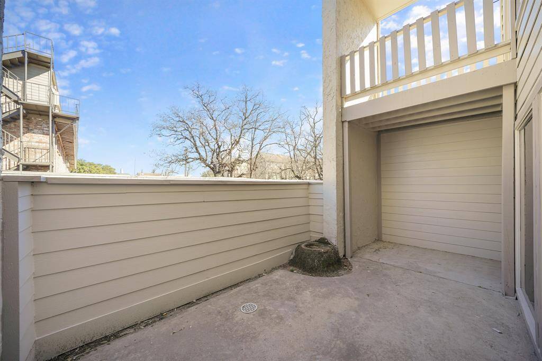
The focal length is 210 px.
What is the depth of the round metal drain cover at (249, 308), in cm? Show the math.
Edge pixels: (240, 308), (257, 308)
Physical size ≈ 18.7 cm
Size in the image = 257 − 240 = 17 px
Distance from the camera = focal length × physical size ÷ size in the image = 210 × 18.7 ÷ 17 = 231.0 cm
